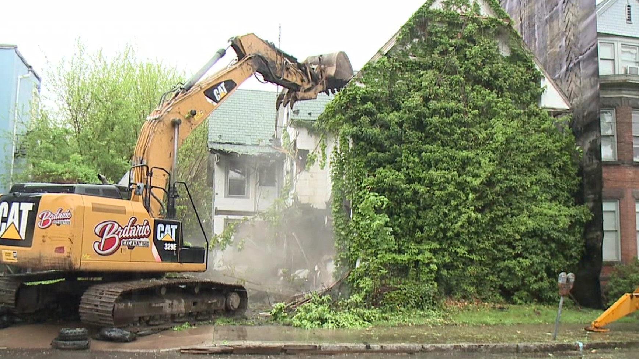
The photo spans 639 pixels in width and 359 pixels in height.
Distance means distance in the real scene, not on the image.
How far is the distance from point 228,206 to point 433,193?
36.3ft

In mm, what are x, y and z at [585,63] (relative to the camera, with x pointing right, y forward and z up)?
(7017, 14977, 3064)

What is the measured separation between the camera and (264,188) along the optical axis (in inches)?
898

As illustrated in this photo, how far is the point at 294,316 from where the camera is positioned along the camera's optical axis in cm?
1153

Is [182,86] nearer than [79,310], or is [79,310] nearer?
[79,310]

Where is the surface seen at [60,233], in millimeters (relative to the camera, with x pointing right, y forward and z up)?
(-4120, 8996, -865)

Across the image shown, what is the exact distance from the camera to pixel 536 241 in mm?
14092

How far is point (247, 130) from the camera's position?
22350 mm

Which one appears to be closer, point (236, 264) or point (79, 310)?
point (79, 310)

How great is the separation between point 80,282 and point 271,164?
11.8 meters

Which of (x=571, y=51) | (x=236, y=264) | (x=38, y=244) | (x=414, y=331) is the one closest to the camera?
(x=38, y=244)

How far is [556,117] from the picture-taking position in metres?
15.7

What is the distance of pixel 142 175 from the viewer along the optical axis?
34.6 feet

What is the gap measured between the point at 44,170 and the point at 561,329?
15.9 metres

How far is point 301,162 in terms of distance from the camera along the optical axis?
1838 cm

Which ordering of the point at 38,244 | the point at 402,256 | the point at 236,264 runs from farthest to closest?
the point at 236,264
the point at 402,256
the point at 38,244

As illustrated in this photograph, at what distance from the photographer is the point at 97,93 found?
21202 millimetres

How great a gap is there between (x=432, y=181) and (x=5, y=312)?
9501mm

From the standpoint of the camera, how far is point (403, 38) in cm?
1508

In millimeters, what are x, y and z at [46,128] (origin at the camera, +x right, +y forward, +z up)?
(-9859, 20421, 1854)

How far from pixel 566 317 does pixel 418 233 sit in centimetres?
379

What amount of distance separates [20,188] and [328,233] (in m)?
8.01

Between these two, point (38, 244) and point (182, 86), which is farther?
point (182, 86)
